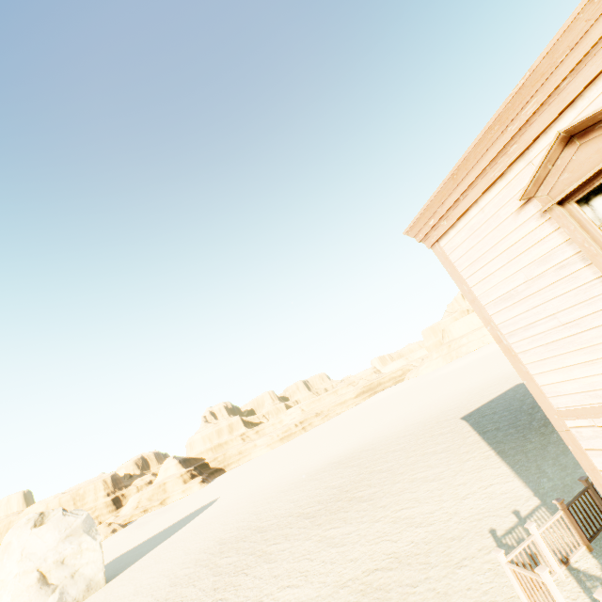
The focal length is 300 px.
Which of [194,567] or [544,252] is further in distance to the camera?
[194,567]

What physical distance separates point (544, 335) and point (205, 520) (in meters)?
36.2

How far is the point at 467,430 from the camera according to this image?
18.8 m

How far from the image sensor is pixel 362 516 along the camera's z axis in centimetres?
1362

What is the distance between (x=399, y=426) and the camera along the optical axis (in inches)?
1206

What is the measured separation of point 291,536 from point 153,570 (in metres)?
13.4

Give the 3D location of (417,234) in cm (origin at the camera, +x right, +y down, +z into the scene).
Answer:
(202, -115, 524)

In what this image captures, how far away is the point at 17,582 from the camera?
21.0 metres

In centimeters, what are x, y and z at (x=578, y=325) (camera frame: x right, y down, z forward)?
(328, 29, 355)

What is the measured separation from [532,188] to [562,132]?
60 cm

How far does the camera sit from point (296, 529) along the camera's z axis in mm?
15992

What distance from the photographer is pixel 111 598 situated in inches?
762

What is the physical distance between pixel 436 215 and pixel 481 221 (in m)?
0.68

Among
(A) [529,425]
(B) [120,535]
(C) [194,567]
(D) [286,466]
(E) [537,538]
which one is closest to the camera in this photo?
(E) [537,538]

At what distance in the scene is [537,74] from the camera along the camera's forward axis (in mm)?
3043

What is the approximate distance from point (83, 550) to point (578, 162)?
36302 millimetres

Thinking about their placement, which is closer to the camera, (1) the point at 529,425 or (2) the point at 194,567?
(1) the point at 529,425

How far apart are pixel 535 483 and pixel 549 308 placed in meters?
9.65

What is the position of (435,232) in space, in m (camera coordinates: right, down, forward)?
(2.20, -1.12, 4.95)

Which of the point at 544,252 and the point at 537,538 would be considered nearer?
the point at 544,252

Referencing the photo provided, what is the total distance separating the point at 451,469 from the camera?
46.2ft

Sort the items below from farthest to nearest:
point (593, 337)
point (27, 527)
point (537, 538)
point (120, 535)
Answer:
1. point (120, 535)
2. point (27, 527)
3. point (537, 538)
4. point (593, 337)

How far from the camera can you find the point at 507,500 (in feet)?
31.7
